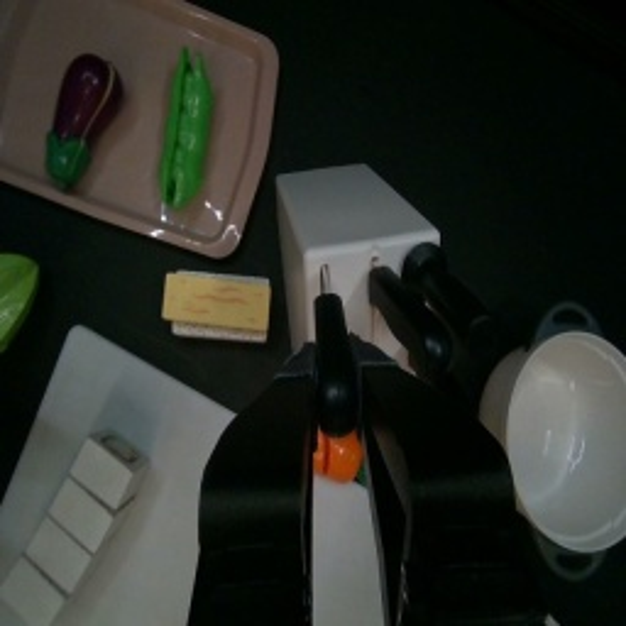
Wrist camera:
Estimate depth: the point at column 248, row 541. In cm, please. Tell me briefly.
Around 7.1 cm.
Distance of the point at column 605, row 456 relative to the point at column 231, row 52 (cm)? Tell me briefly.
Somewhere around 39.8 cm.
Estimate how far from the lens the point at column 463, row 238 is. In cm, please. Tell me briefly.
Maybe 33.3 cm.
